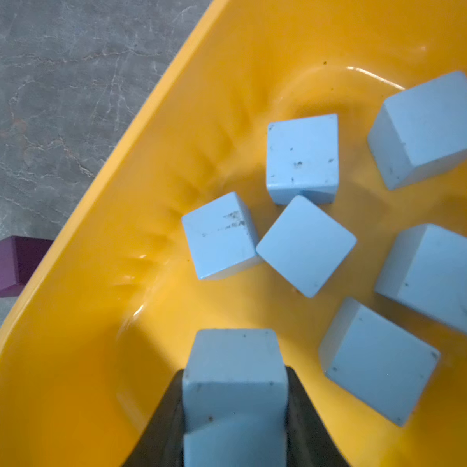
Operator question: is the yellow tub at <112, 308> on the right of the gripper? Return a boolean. false
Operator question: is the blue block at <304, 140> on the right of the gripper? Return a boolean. true
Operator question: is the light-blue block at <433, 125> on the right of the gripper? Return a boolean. true
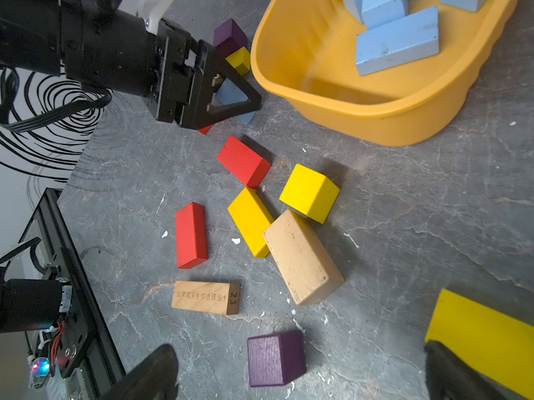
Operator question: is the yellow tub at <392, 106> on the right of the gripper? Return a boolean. true
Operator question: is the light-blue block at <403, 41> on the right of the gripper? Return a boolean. true
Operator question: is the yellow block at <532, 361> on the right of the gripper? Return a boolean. true
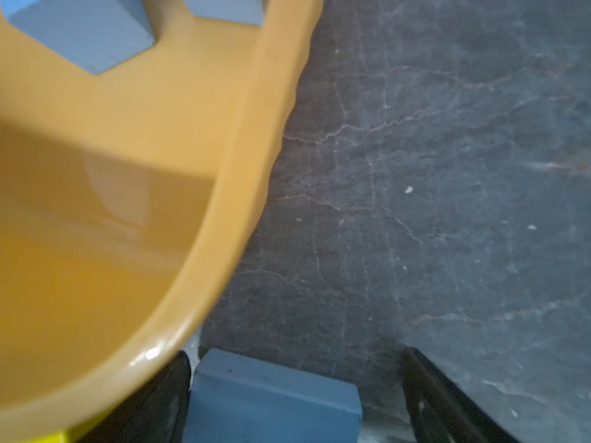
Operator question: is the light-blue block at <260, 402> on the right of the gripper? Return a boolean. false
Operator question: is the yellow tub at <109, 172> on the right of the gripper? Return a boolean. false
